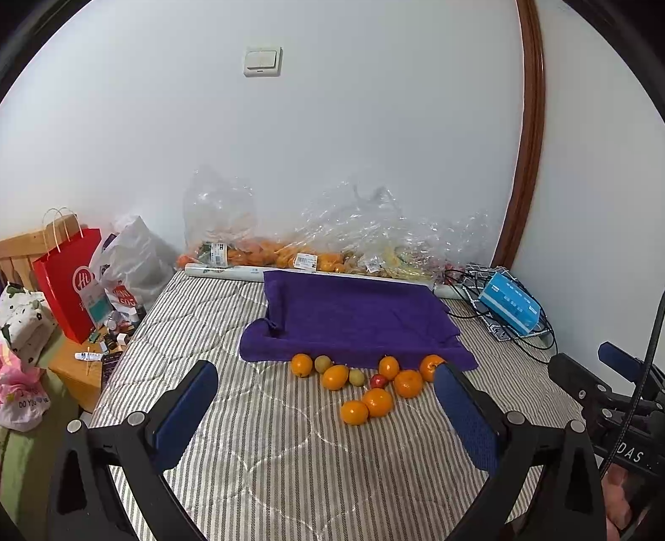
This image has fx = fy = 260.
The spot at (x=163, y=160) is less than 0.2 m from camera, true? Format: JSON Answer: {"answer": false}
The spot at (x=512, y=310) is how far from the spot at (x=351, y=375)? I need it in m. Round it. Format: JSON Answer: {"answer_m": 0.41}
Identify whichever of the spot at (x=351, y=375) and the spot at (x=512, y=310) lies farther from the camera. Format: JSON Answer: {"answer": "spot at (x=512, y=310)"}
